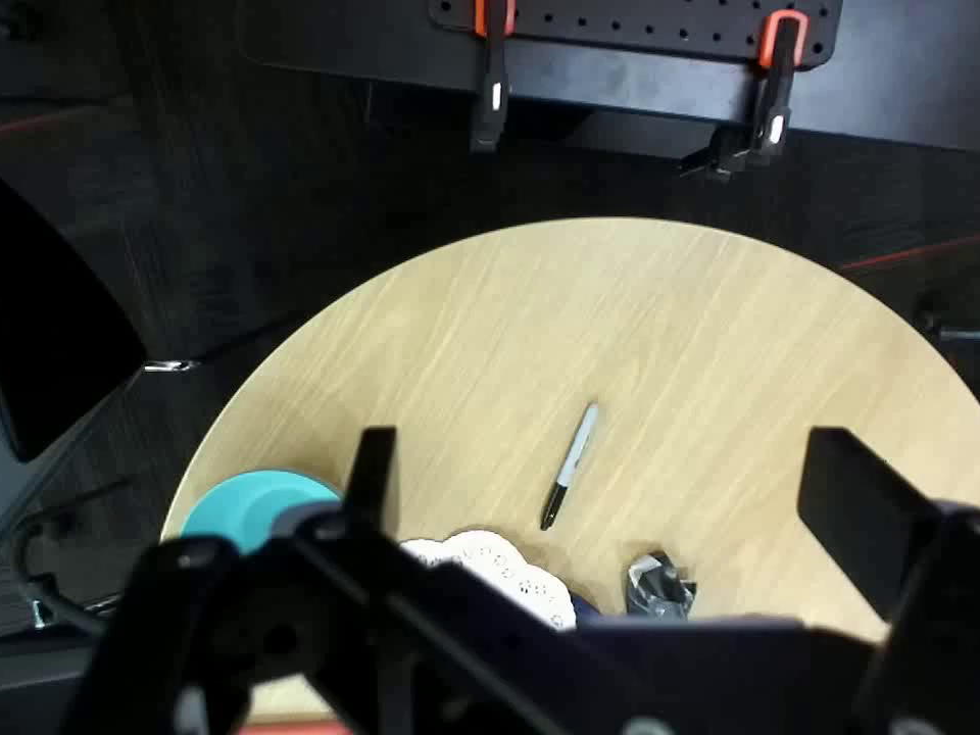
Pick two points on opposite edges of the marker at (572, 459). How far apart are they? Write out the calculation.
Actual size ≈ 13.4 cm
Endpoints: (543, 529), (596, 404)
Apparent size = √((596 − 543)² + (529 − 404)²) = 136 px
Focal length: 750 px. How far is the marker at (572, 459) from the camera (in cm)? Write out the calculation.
Depth = focal length × actual size ÷ apparent size = 750 × 13.4 ÷ 136 = 73.9 cm
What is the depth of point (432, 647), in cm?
8.5
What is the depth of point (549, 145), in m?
1.386
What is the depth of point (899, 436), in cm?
73.7
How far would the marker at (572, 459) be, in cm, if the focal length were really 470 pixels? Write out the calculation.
Depth = focal length × actual size ÷ apparent size = 470 × 13.4 ÷ 136 = 46.3 cm
